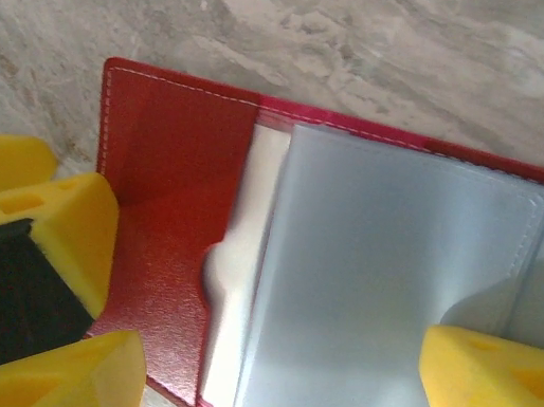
### Does the grey sheet seen at (384, 256) lie left or right of the jaws?
right

### how far ahead of the gripper tips is the grey sheet seen at (384, 256) along its axis
1.0 centimeters

